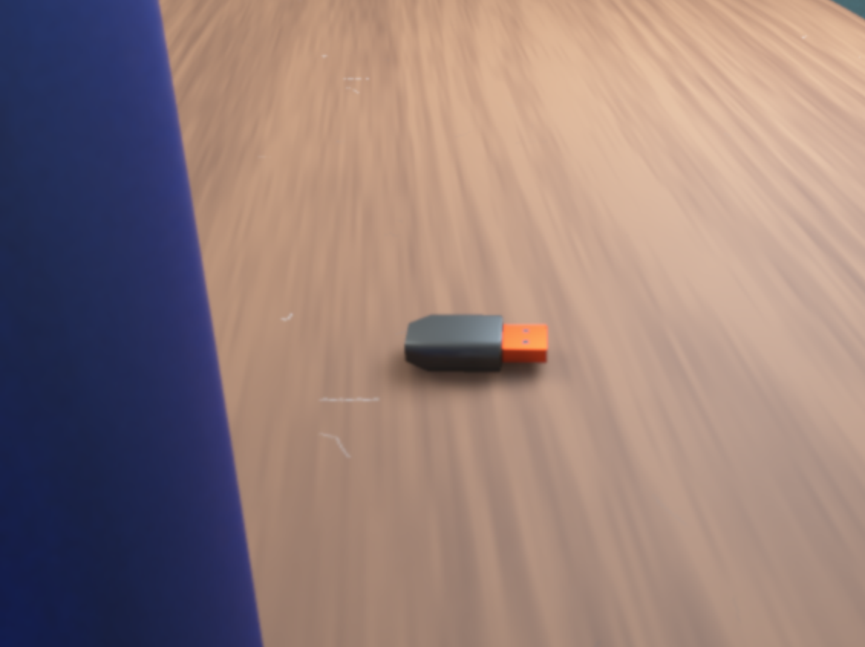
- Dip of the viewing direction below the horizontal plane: 32°
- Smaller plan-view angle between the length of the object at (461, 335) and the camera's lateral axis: 5°
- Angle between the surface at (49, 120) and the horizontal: 89°
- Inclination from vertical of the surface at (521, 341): 88°
